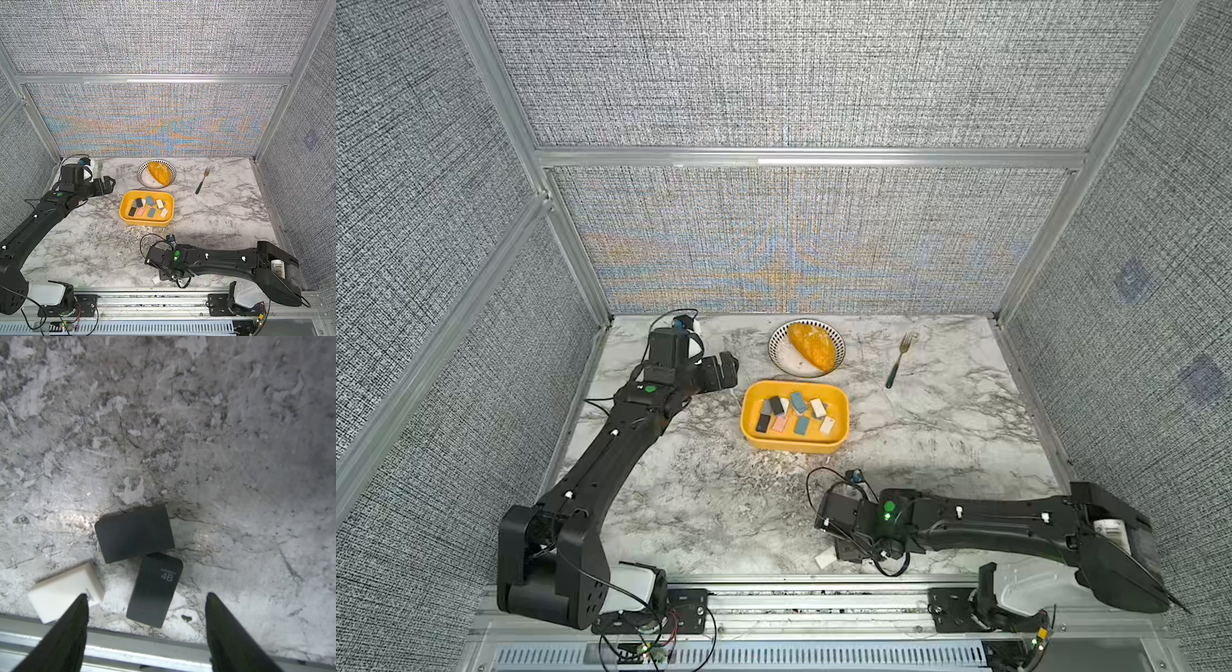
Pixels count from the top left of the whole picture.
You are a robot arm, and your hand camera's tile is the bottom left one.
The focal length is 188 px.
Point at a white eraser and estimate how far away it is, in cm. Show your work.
Pixel: (63, 598)
Opposite edges: (32, 605), (99, 579)
Span in pixels = √((99 − 32)² + (605 − 579)²) = 72 px
Real span ≈ 4.7 cm
Distance from the camera = focal length × real span / span in pixels = 188 × 4.7 / 72 = 12.3 cm
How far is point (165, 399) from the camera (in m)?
0.105
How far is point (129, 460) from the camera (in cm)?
11.3
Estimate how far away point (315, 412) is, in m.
0.103
